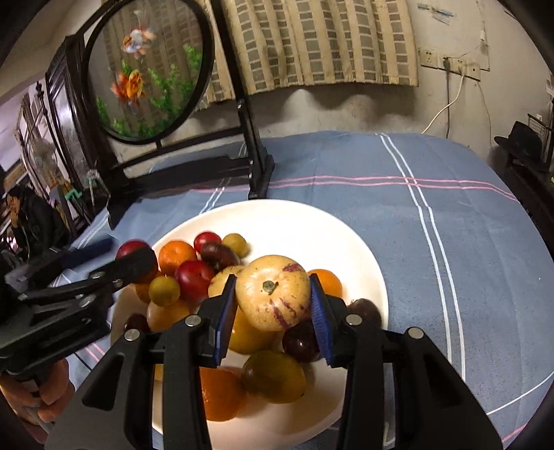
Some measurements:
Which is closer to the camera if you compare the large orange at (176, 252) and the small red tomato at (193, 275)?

The small red tomato.

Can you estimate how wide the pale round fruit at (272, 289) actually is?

Roughly 3.8 centimeters.

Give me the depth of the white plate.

Roughly 21.8 centimeters.

